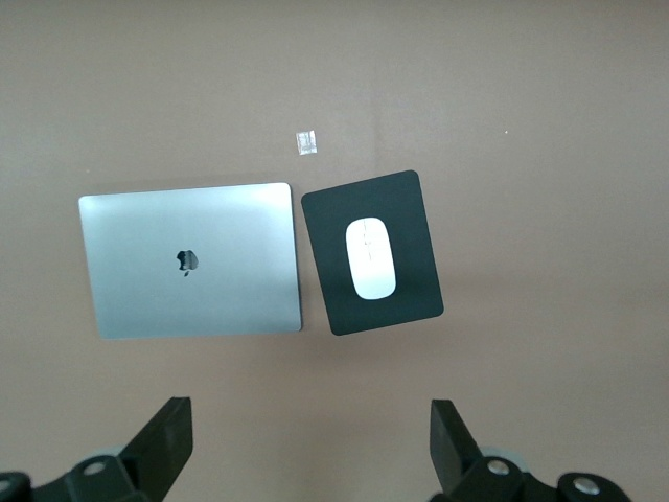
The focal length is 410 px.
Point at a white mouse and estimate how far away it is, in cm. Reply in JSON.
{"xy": [368, 245], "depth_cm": 56.2}
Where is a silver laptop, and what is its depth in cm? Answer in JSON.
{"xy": [193, 261], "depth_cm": 56.8}
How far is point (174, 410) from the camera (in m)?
0.138
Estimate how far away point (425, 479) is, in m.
0.613
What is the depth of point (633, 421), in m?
0.579
